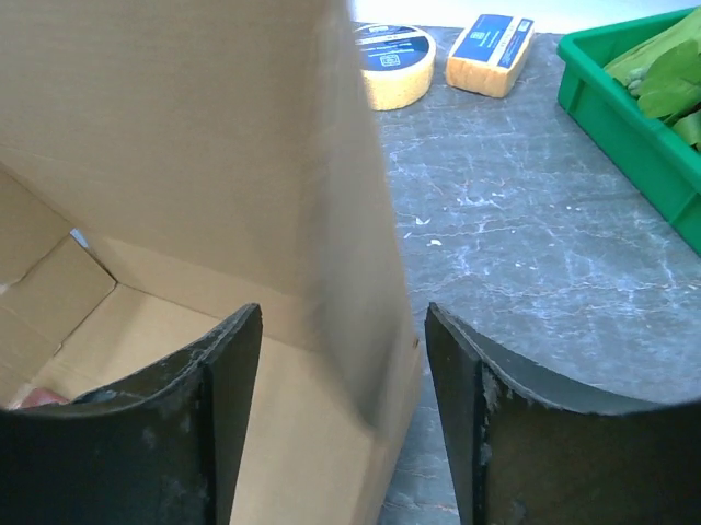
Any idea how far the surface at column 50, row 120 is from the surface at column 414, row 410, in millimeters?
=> approx. 238mm
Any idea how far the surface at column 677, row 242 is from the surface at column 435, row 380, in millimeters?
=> approx. 297mm
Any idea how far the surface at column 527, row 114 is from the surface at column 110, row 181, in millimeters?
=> approx. 388mm
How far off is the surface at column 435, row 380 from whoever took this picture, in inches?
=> approx. 5.5in
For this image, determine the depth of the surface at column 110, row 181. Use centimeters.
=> approx. 19.5cm
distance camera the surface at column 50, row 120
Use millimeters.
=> approx. 168mm
